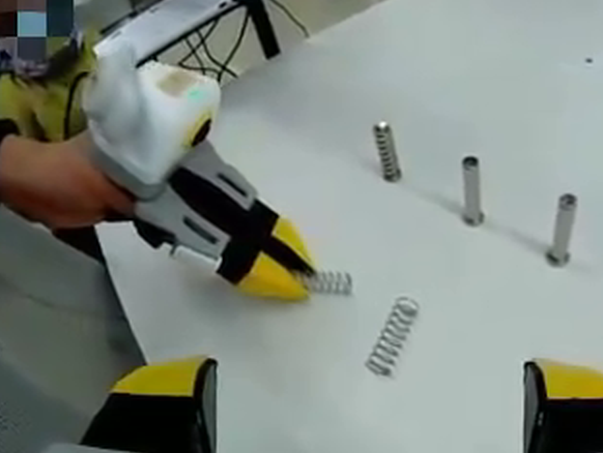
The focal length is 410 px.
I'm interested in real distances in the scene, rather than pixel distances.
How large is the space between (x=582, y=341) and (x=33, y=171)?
0.367 metres

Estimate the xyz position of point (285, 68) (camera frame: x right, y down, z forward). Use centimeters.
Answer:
(-3.2, -25.5, 63.4)

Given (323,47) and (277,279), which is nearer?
(277,279)

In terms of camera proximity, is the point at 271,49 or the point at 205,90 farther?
the point at 271,49

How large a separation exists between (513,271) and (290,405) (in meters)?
0.174

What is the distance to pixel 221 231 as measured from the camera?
10.61 inches

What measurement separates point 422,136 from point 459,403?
27.0 cm

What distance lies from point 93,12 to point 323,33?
18.666 ft

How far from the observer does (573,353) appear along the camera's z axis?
199 mm

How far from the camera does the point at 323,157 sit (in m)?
0.419

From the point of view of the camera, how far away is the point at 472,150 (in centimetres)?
35.3

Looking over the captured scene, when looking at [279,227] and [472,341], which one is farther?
[279,227]

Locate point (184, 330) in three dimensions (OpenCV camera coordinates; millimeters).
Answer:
(-97, 85, 319)

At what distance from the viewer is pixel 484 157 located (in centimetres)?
34.2

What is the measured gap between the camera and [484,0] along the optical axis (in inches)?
25.04

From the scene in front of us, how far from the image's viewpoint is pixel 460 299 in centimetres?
25.6

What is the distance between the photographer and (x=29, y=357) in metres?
0.272

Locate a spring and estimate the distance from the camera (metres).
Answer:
(331, 281), 0.304 metres
